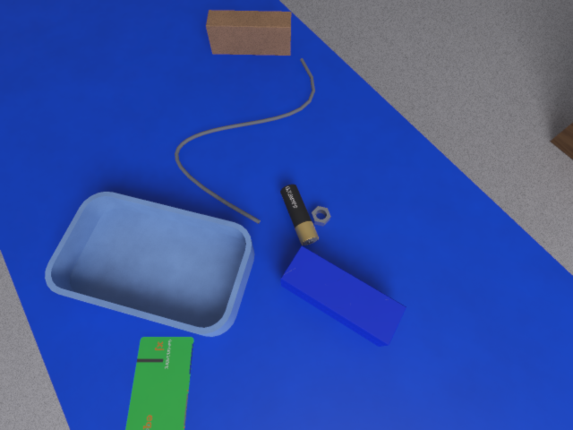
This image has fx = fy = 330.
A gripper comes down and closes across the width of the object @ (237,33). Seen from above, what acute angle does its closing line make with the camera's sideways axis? ~89°.
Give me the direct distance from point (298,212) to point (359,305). ~5 inches.
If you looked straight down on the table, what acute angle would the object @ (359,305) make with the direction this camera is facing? ~59°.
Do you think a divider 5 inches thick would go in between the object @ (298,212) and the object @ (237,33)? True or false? True.
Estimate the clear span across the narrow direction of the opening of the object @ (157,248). ~4 inches.
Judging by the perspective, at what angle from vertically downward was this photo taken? ~24°.
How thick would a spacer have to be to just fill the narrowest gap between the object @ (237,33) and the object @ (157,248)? ~10 inches.
